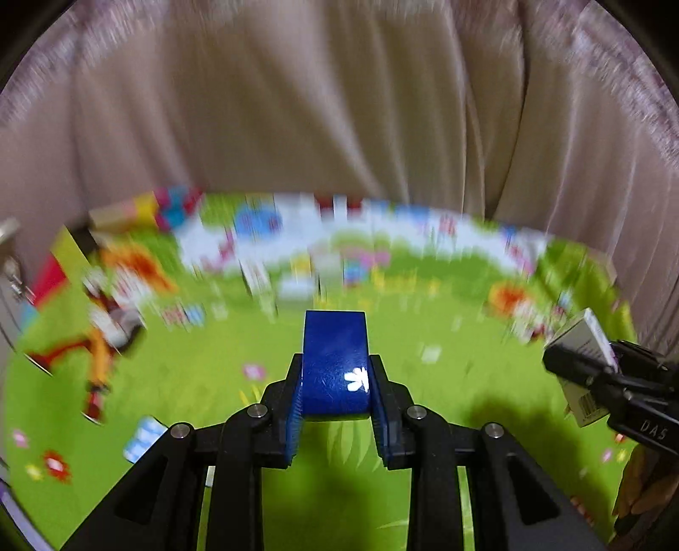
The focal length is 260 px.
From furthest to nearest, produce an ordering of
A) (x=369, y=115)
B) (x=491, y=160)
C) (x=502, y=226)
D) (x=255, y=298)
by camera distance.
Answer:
(x=502, y=226)
(x=491, y=160)
(x=369, y=115)
(x=255, y=298)

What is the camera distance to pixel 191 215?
468 millimetres

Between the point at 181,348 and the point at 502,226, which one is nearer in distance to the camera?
the point at 181,348

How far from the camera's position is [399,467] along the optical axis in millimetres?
67

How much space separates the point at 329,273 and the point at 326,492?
264 millimetres

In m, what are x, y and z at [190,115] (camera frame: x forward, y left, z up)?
(0.357, 0.276, 0.341)

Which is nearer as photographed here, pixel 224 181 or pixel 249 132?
pixel 249 132

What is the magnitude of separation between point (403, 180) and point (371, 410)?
48.5 centimetres

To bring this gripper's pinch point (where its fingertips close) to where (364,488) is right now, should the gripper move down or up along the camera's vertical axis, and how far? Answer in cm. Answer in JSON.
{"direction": "down", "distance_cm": 10.6}

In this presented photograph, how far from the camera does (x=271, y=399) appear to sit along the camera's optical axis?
0.288 ft

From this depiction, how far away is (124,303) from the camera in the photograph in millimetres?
260

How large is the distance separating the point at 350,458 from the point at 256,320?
0.19 meters

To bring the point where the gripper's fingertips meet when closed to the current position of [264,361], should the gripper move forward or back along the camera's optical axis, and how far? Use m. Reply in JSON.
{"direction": "forward", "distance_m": 0.117}

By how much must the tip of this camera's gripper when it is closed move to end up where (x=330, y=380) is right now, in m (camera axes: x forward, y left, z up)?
(-0.029, 0.002, 0.000)

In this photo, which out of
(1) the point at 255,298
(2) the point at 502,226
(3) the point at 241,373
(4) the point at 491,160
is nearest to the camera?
(3) the point at 241,373

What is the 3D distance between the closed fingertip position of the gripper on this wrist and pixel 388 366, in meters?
0.14

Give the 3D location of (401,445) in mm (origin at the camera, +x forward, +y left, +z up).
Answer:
(69, -20, -47)

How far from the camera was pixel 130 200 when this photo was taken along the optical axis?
38.7 cm

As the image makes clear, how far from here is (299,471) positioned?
15.9 cm

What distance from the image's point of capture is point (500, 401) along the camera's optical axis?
0.21m

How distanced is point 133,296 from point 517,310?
56.2 cm

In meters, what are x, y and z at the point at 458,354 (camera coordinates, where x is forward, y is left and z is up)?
(0.263, -0.137, -0.068)

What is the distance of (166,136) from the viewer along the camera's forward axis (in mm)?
377

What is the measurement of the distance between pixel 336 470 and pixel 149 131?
61.1 centimetres

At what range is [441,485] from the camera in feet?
0.16

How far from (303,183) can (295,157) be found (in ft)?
0.19

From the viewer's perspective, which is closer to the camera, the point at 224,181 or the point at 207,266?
the point at 207,266
